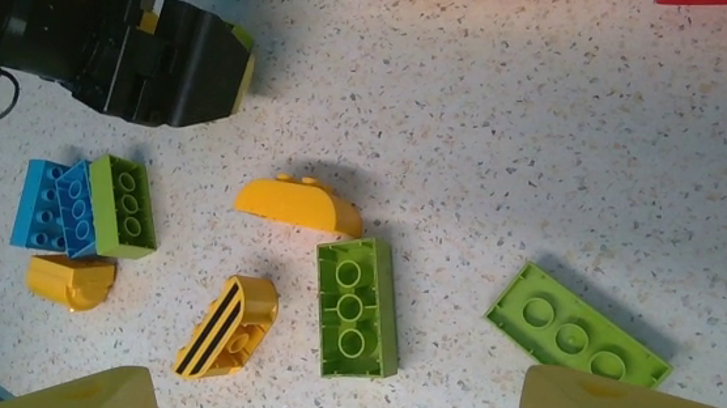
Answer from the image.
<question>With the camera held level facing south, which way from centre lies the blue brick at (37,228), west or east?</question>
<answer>east</answer>
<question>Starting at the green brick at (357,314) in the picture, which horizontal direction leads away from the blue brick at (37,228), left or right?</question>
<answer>right</answer>
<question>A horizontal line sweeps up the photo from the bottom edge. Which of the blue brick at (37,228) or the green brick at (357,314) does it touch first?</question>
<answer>the green brick</answer>
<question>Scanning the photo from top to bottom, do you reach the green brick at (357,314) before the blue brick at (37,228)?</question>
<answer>no</answer>
